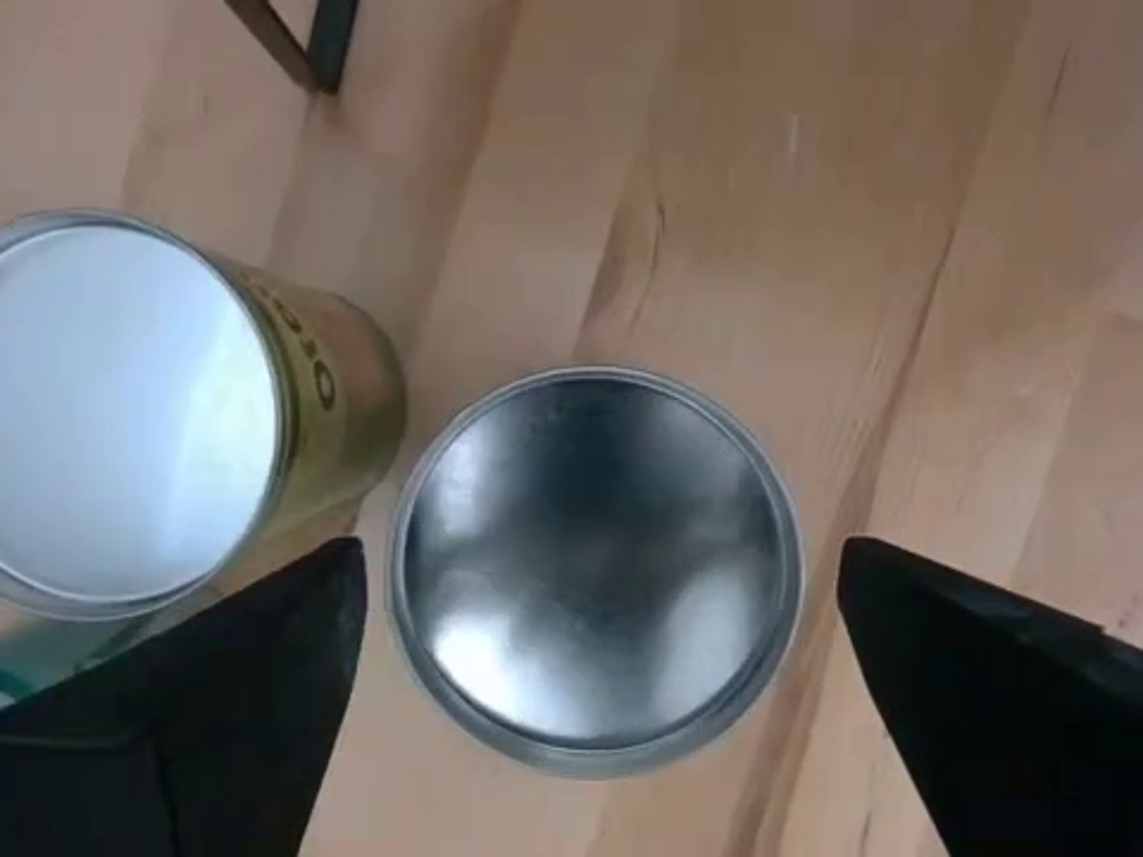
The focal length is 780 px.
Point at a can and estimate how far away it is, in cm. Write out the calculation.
Position in the image: (127, 403)
Edges: (28, 217), (225, 563)
Size in the image = √((225 - 28)² + (563 - 217)²) = 398 px
True size ≈ 6.5 cm
Distance from the camera = focal length · true size / size in the image = 780 · 6.5 / 398 = 12.7 cm
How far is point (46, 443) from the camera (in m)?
0.131
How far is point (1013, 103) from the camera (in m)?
0.210
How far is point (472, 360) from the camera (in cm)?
21.8
